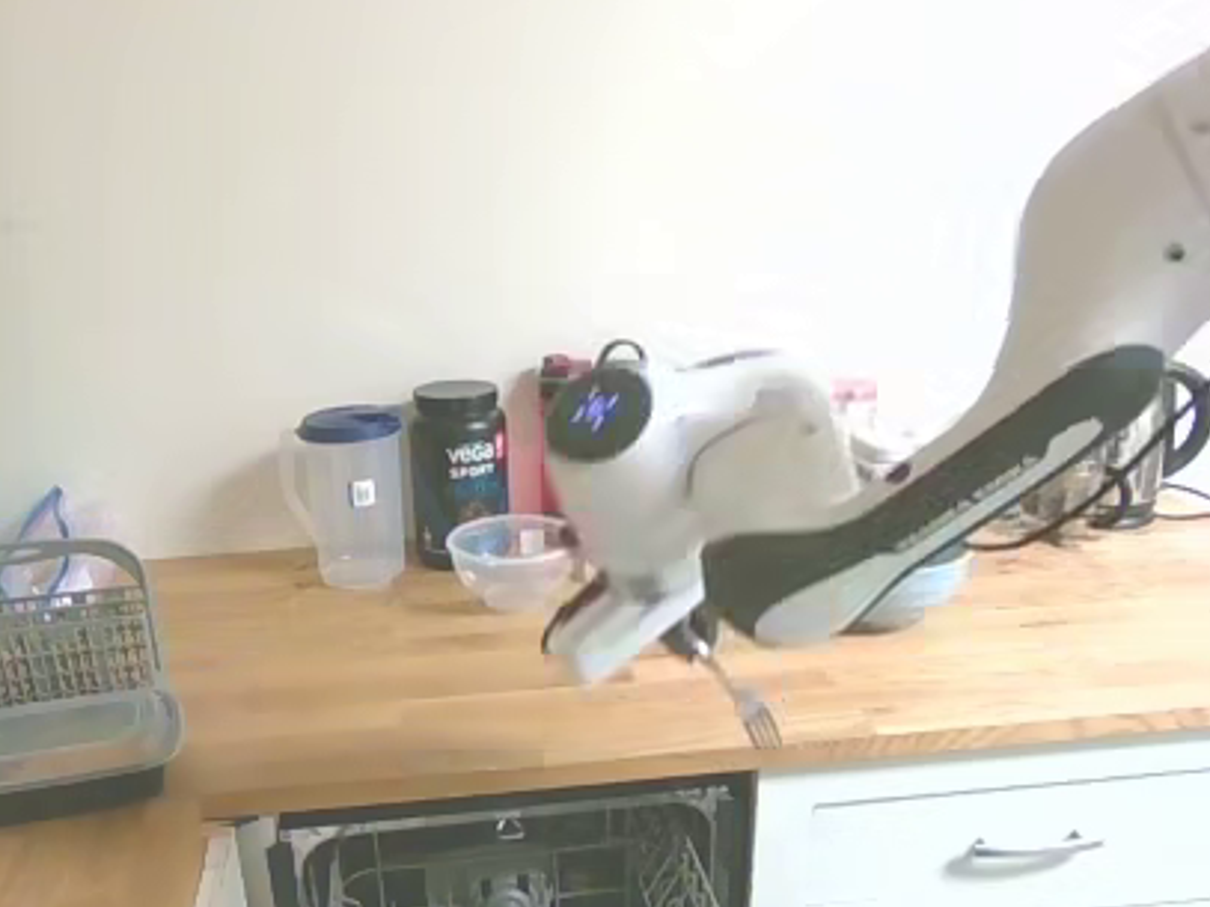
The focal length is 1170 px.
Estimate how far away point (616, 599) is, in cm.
83.3
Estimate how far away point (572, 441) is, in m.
0.694
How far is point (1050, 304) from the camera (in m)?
0.578
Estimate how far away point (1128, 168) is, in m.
0.555
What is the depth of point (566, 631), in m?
0.835
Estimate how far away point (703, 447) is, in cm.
70.4
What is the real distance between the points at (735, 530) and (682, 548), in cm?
9.3
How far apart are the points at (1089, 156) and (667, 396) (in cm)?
23.7
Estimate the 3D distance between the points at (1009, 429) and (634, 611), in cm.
30.5
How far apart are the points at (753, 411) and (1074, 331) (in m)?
0.174
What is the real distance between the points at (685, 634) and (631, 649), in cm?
7.0
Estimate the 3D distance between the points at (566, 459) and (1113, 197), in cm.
30.2
